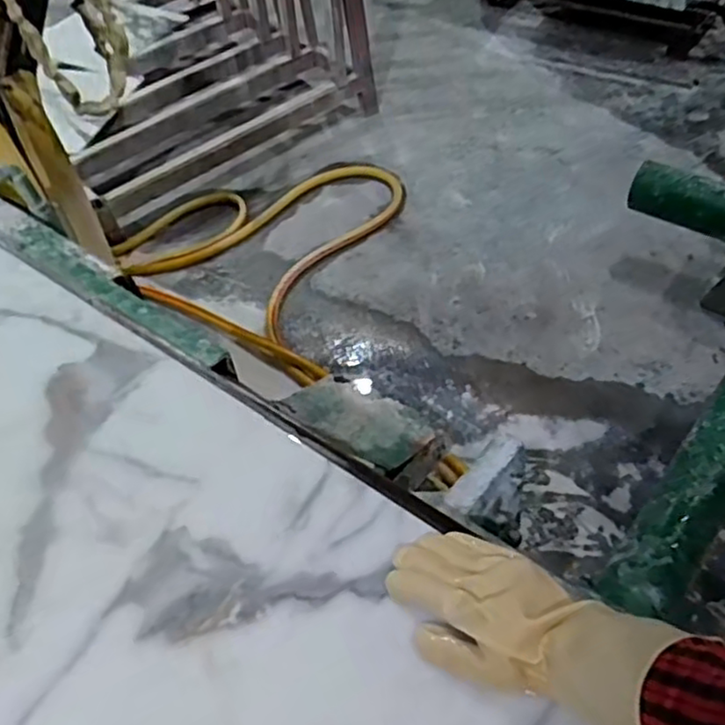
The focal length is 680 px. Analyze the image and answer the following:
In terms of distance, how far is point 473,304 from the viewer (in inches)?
74.60

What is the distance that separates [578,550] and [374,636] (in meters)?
0.93

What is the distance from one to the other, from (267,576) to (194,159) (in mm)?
1924

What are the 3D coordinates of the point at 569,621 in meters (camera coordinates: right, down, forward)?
(0.157, 0.197, 0.495)

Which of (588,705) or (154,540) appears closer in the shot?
(588,705)

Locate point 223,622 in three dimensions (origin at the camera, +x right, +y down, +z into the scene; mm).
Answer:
(-121, 232, 619)

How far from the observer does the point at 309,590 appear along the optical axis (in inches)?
24.57

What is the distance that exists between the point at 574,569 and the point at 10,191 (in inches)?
48.92

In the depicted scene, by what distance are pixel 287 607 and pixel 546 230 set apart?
5.433ft

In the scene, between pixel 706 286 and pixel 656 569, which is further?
pixel 706 286

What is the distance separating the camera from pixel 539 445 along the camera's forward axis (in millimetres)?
1626

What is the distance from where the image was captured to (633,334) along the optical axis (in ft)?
5.63

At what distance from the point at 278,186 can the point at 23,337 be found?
59.88 inches

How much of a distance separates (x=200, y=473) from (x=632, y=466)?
43.93 inches

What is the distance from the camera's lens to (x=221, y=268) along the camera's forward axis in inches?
83.64

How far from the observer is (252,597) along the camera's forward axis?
2.064 feet

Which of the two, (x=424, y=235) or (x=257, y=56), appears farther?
(x=257, y=56)

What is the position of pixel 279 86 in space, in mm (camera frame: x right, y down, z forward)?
(-294, -1019, 2663)

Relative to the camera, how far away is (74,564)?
675 mm

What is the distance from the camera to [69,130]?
2.32m

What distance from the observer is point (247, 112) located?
2607mm

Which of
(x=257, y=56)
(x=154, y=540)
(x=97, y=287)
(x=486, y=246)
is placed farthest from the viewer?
(x=257, y=56)

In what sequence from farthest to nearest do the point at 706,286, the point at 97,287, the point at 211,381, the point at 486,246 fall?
the point at 486,246, the point at 706,286, the point at 97,287, the point at 211,381
